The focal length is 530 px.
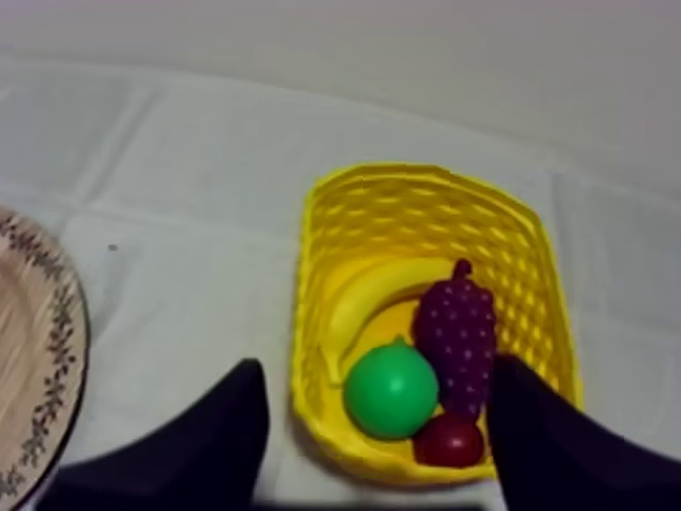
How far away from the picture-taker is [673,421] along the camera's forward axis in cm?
39.1

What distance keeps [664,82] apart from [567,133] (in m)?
0.130

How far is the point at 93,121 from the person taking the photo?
1.612 ft

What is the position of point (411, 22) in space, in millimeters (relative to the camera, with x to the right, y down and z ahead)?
(66, -233, 488)

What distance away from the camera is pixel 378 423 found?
32.3 cm

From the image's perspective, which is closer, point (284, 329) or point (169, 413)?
point (169, 413)

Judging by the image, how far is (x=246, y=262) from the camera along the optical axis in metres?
0.426

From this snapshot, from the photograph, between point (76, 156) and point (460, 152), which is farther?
point (460, 152)

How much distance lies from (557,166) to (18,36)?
2.211ft

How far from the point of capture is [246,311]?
1.318 ft

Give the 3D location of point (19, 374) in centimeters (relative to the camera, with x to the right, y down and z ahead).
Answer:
(-24.2, 8.7, 33.5)

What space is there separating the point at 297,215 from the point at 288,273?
2.39 inches

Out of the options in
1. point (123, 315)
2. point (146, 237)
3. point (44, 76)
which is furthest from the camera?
point (44, 76)

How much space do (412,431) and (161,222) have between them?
10.59 inches

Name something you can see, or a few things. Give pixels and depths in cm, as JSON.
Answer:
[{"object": "green pear", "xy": [390, 389], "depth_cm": 32.1}, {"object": "yellow basket", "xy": [397, 184], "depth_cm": 38.1}, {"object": "banana", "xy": [363, 299], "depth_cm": 38.5}, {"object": "grapes", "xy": [456, 333], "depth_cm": 36.2}, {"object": "small red fruit", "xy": [447, 439], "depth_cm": 30.7}]

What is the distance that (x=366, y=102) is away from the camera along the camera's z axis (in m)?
0.561

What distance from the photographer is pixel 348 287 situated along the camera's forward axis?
0.387 metres

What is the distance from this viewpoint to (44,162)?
0.455 meters
